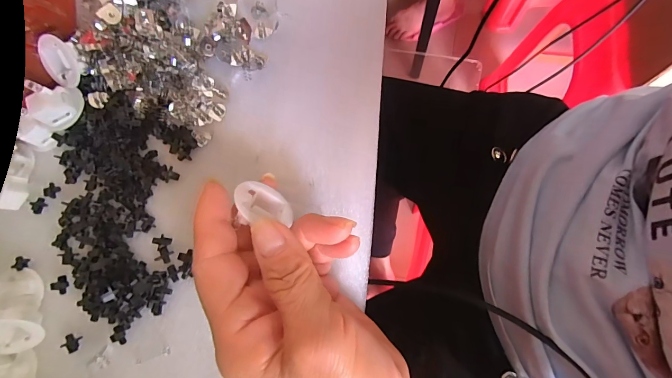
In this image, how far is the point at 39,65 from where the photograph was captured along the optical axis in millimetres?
226

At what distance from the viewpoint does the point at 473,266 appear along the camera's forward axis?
0.429 metres

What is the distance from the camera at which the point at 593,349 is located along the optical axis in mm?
219

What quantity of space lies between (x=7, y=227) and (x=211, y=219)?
0.156 meters

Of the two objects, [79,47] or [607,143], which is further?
[607,143]

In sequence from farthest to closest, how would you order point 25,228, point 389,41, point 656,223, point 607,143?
1. point 389,41
2. point 607,143
3. point 25,228
4. point 656,223

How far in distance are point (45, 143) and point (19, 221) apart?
0.054 meters

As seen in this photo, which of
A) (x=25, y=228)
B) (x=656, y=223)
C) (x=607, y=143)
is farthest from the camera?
(x=607, y=143)

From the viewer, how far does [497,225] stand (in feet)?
0.936

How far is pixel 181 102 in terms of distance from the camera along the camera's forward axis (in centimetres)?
22.8

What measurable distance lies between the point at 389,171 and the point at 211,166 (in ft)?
1.030

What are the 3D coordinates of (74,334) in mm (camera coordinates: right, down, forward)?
(-152, 85, 195)

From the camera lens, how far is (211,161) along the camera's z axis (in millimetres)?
220

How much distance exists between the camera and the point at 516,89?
32.04 inches

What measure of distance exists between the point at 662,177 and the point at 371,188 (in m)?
0.167

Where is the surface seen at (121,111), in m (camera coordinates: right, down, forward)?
(-0.144, -0.052, 0.226)

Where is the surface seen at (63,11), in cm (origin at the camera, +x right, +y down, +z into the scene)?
(-19.7, -12.9, 24.3)

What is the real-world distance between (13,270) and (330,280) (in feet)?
0.639

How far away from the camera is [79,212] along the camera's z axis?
21.4 centimetres

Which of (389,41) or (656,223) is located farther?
(389,41)

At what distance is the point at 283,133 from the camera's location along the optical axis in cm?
22.1

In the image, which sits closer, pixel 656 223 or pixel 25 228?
pixel 656 223

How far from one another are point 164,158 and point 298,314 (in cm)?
14.8
